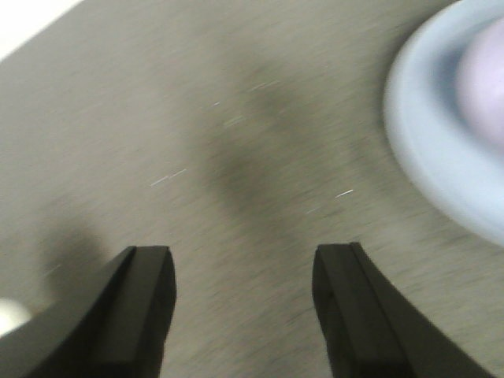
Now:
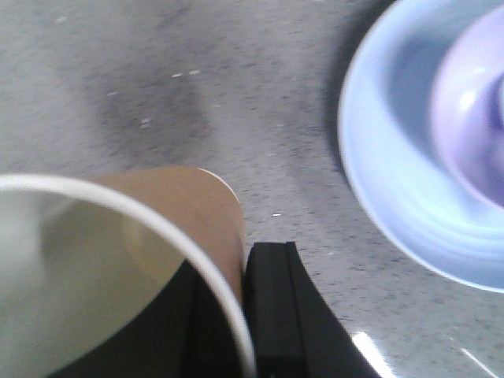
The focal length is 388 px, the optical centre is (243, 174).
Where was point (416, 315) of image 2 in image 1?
[487, 287]
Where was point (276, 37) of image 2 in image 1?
[362, 44]
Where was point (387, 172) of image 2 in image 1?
[458, 151]
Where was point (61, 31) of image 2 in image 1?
[195, 48]
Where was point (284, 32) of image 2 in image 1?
[369, 40]
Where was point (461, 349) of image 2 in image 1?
out of view
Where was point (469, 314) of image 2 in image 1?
out of view
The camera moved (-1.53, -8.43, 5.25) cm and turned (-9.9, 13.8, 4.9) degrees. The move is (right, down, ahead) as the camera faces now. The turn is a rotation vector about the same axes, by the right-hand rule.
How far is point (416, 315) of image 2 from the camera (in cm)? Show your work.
Same point in image 1: (487, 287)
Lens distortion: small
Corrected for the turn = (487, 287) rotated by (9.9, -13.8, -4.9) degrees = (372, 194)
Shift in y = 194 - 315 = -121 px
Pixels from centre = 194 - 174 = 20 px
Depth = (focal length × move down - pixels from centre × move ahead) / shift = (388 × (-8.43) - 20 × 5.25) / (-121) = (-3270.84 - 105) / (-121) = -3375.84 / (-121) = 27.9 cm
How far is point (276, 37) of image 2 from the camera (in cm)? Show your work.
Same point in image 1: (362, 44)
Lens distortion: small
Corrected for the turn = (362, 44) rotated by (9.9, -13.8, -4.9) degrees = (255, -35)
Shift in y = -35 - 37 = -72 px
Pixels from centre = -35 - 174 = -209 px
Depth = (focal length × move down - pixels from centre × move ahead) / shift = (388 × (-8.43) - (-209) × 5.25) / (-72) = (-3270.84 - (-1097.25)) / (-72) = -2173.59 / (-72) = 30.2 cm
